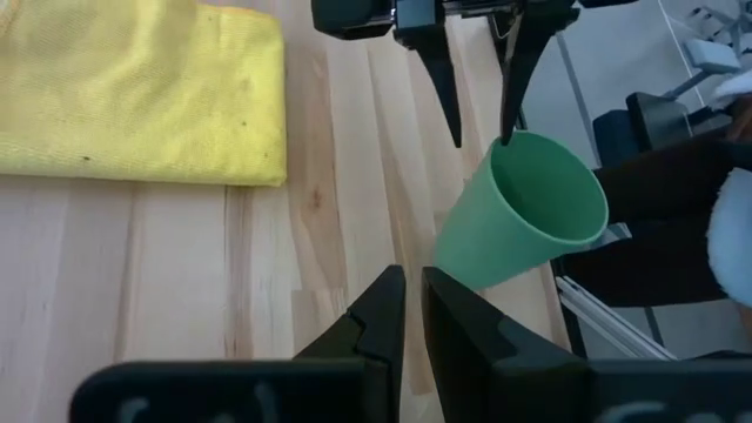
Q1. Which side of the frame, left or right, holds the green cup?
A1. Right.

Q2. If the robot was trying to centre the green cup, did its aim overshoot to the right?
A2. No.

